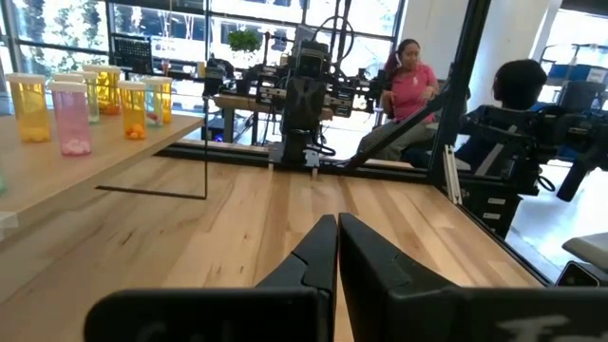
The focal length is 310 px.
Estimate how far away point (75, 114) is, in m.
0.262
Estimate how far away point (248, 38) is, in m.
2.137
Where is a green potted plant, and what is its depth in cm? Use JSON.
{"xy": [243, 41], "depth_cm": 214.3}
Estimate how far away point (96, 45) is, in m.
3.767
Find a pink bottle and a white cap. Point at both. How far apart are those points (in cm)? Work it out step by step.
Pink bottle: pixel (70, 108), depth ~ 25.8 cm
White cap: pixel (72, 86), depth ~ 25.4 cm
Offset in the image plane ~ 1.8 cm
Depth offset = 25.8 - 25.4 = 0.4 cm
Distance = sqrt(offset in the image plane**2 + depth offset**2) = sqrt(1.8**2 + 0.4**2) = 1.8 cm
